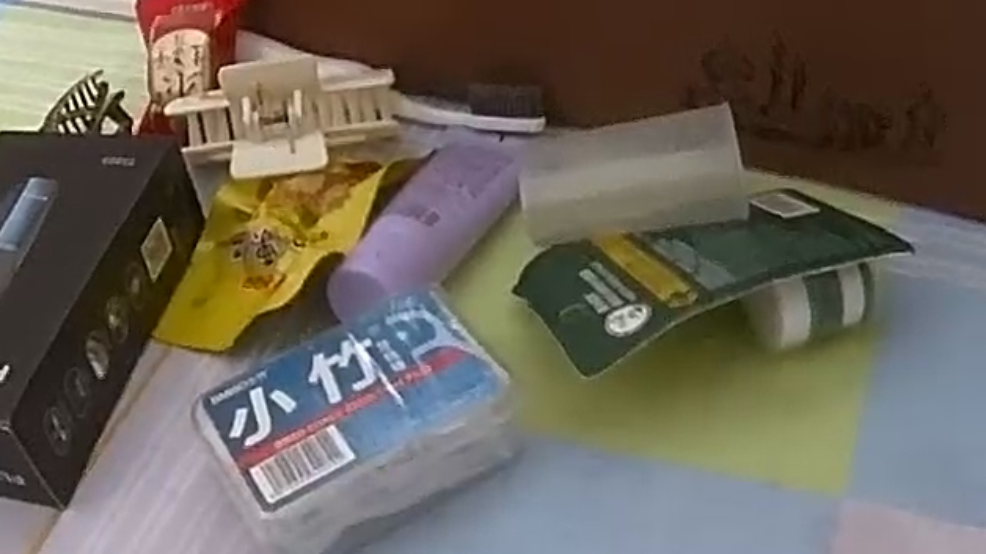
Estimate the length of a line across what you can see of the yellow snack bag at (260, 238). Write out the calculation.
True size ≈ 9.0 cm
Endpoints: (156, 330), (349, 162)
Apparent size = sqrt((349 - 156)^2 + (330 - 162)^2) = 256 px
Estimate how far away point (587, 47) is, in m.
0.410
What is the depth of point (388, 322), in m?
0.338
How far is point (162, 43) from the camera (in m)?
0.428
